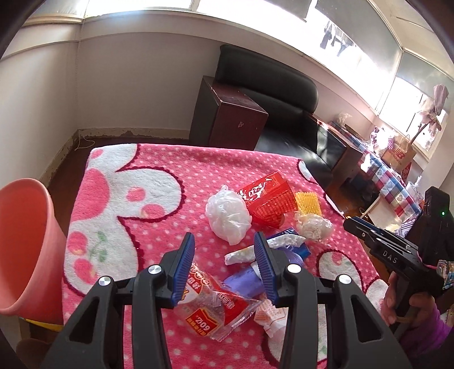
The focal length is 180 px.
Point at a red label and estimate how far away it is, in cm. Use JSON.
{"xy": [215, 309], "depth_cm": 13.0}
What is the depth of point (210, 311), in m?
0.13
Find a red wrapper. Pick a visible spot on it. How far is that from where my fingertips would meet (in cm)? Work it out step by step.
Where the fingertips would meet: pixel (225, 238), depth ≈ 13.1 cm
Red wrapper: pixel (269, 201), depth ≈ 24.2 cm
Forward = object depth − fingertip depth = 24.2 − 13.1 = 11.1 cm
Right of the fingertips ≈ 6.2 cm
Down from the fingertips ≈ -2.2 cm
Straight-line distance = √(forward² + right² + down²) = √(11.1² + 6.2² + (-2.2)²) = 12.9 cm
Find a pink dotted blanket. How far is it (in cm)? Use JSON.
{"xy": [170, 170], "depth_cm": 30.0}
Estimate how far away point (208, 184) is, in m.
0.30
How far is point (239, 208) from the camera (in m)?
0.21
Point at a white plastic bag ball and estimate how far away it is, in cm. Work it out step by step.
Location: (228, 215)
Opposite edges: (212, 230), (244, 202)
Apparent size = √((244 − 212)² + (230 − 202)²) = 43 px
Actual size ≈ 5.3 cm
Distance from the camera = focal length × actual size ÷ apparent size = 180 × 5.3 ÷ 43 = 22.2 cm
